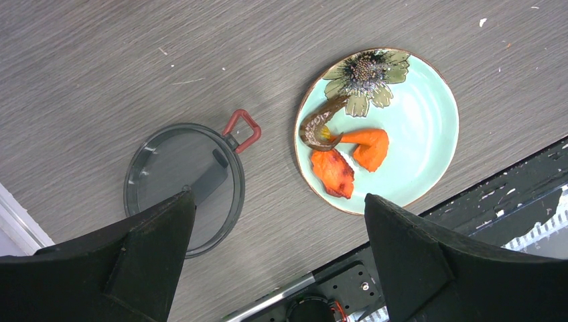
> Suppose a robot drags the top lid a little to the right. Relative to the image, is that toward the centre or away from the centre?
toward the centre
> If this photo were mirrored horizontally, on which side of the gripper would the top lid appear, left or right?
right
